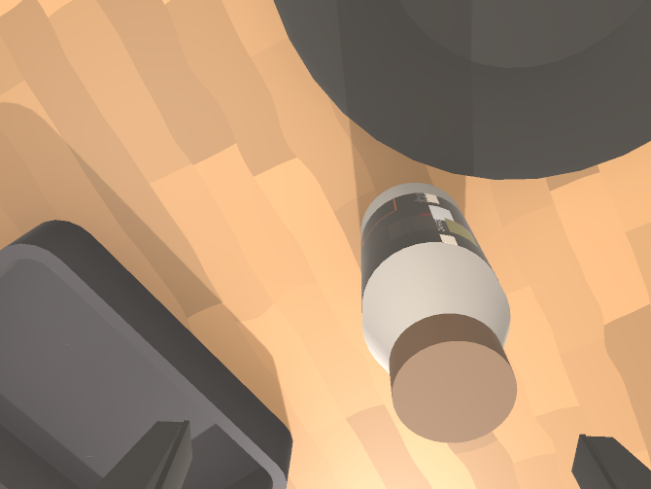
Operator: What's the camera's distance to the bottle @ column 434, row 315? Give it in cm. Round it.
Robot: It's roughly 14 cm from the lens.
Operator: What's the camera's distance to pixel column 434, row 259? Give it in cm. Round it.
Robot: It's roughly 16 cm from the lens.
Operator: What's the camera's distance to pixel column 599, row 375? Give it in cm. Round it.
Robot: It's roughly 26 cm from the lens.
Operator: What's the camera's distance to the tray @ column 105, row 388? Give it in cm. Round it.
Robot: It's roughly 27 cm from the lens.
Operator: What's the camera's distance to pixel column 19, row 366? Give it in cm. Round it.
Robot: It's roughly 27 cm from the lens.
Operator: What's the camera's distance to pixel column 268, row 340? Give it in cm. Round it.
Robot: It's roughly 26 cm from the lens.
